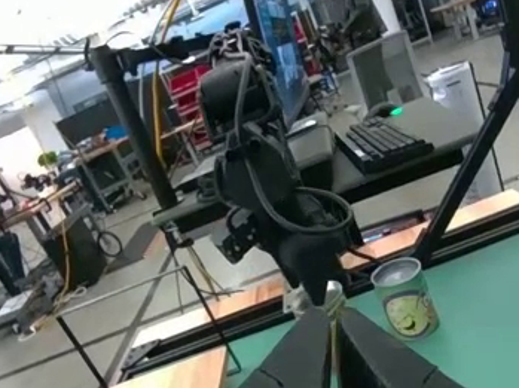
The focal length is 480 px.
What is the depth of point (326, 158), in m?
1.077
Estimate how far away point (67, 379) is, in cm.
283.6
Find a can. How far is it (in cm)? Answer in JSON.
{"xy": [397, 278], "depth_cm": 59.7}
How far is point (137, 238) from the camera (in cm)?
485.5
